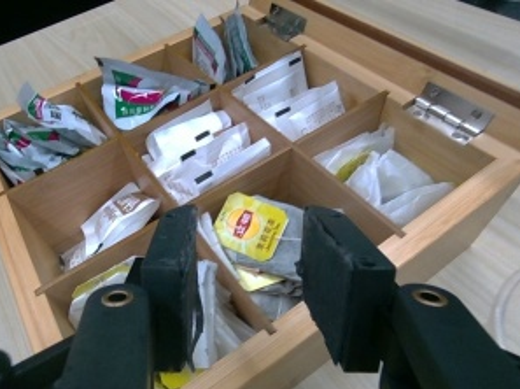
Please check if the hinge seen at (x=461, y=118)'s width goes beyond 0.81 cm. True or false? true
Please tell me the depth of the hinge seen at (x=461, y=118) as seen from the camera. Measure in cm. 19.9 cm
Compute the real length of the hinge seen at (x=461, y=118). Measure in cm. 3.6 cm
